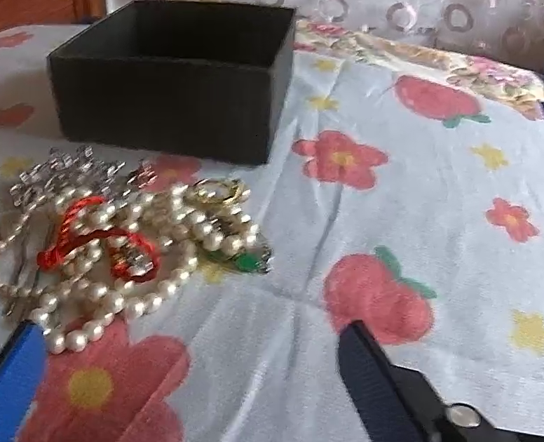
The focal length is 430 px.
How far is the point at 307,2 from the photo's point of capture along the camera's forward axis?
6.158ft

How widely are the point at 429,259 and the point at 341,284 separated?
0.048 meters

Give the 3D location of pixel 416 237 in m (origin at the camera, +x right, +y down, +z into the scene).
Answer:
(0.071, 0.008, 0.202)

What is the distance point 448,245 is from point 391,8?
194.7cm

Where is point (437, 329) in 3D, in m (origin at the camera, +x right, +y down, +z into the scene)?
(0.068, 0.043, 0.164)

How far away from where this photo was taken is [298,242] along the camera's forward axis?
0.193 meters

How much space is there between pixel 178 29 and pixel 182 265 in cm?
20.9

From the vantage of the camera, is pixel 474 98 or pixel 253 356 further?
pixel 474 98

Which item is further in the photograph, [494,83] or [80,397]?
[494,83]

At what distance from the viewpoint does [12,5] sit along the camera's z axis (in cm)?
89.2

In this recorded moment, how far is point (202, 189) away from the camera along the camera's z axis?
7.95 inches

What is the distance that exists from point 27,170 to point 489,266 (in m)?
0.236

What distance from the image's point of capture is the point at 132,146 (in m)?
0.233

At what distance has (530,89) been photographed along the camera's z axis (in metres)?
1.037

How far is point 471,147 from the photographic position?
273 millimetres

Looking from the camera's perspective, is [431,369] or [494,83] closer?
[431,369]

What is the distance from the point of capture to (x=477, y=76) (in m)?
1.095

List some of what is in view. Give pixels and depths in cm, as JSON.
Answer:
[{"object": "flowered sheet", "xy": [440, 232], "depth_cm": 20.7}]
